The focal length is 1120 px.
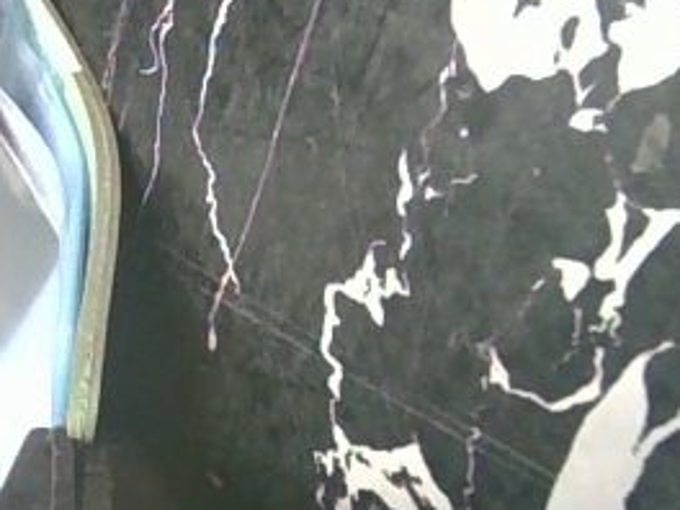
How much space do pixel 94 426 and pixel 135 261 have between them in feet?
0.078

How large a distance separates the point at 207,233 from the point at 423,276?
0.040 metres

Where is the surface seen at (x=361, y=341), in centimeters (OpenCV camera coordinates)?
(0.2, 0.9, 11.3)

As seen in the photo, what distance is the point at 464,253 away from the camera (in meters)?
0.100

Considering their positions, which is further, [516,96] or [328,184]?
[328,184]

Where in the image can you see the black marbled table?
(678,189)

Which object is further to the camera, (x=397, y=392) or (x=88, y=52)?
(x=88, y=52)

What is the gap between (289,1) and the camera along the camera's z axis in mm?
119

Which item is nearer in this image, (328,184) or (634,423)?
(634,423)

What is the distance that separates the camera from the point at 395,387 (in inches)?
4.31

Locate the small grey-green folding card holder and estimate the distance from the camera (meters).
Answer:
[16,256], 0.169 meters

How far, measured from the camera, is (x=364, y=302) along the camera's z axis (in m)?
0.113

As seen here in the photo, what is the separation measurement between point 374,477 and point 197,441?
0.119ft

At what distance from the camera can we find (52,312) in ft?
0.513

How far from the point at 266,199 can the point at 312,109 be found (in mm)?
13

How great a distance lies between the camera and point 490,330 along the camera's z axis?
0.323ft

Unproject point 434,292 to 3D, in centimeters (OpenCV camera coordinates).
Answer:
(0.8, 0.3, 10.4)

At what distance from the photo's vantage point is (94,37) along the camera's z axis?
159 millimetres

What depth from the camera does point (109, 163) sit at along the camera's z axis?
151mm
